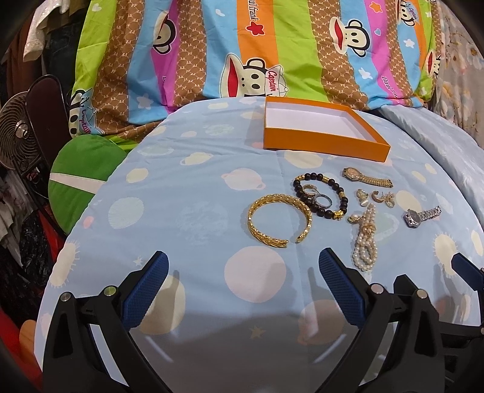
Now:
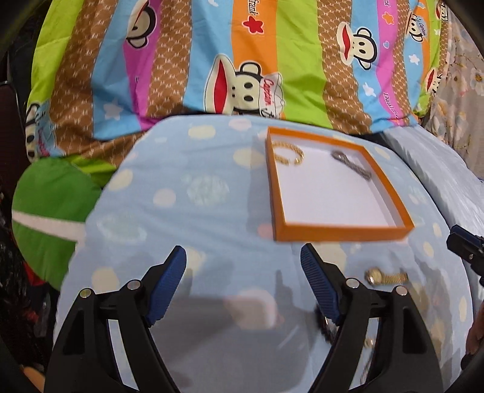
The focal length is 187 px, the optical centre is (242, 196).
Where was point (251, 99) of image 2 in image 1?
[258, 87]
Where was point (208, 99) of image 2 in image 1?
[223, 89]
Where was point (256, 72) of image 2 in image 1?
[261, 66]
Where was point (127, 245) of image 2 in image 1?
[153, 163]
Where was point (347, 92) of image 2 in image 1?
[343, 76]
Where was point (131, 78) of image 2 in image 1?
[159, 77]
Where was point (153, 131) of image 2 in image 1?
[179, 110]
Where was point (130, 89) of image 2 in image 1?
[159, 86]
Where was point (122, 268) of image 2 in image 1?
[146, 174]
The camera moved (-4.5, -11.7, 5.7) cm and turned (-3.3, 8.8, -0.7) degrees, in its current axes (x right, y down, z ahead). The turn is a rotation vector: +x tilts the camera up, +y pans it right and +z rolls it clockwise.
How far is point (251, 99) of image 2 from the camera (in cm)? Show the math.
Match in image 1: (258, 87)
Lens distortion: too large to triangulate
Estimated depth ≈ 42.1 cm
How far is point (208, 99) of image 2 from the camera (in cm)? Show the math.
Match in image 1: (223, 89)
Lens distortion: too large to triangulate
Estimated depth ≈ 42.1 cm
